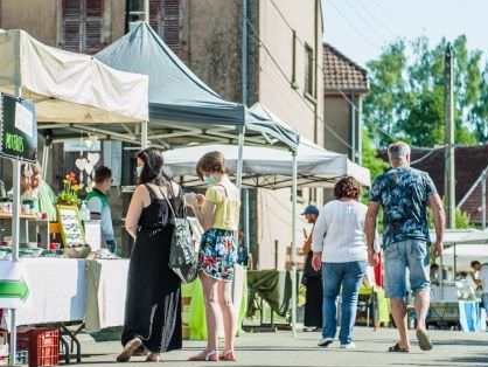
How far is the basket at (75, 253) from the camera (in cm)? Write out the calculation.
Endpoints: (63, 254), (91, 251)
Real size ≈ 25.0 cm
Size in pixels = √((91 - 63)² + (254 - 251)²) = 28 px
Focal length ≈ 1490 px
Depth = focal length · real size / size in pixels = 1490 · 25.0 / 28 = 1330.4 cm
